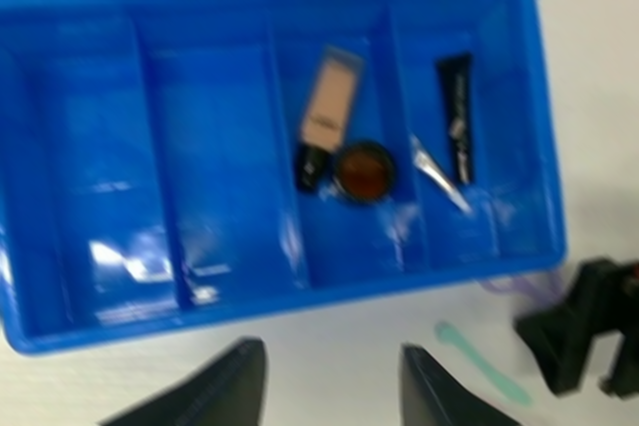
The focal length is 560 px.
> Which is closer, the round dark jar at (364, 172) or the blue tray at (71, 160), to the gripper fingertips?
round dark jar
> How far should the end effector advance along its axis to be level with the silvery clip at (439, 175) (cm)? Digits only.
25.7
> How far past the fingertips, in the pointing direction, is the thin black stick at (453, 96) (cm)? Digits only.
30.1
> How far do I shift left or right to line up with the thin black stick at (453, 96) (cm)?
right by 8.1
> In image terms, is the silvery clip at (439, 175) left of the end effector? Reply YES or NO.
NO.
